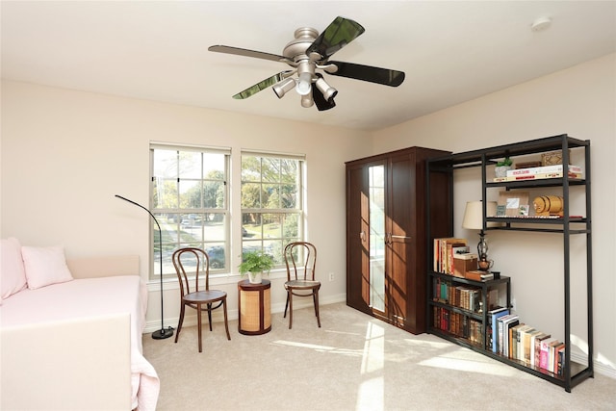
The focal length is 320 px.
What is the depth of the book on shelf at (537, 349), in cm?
264.6
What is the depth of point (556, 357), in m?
2.531
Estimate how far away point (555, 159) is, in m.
2.637
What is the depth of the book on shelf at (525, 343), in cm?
273.4
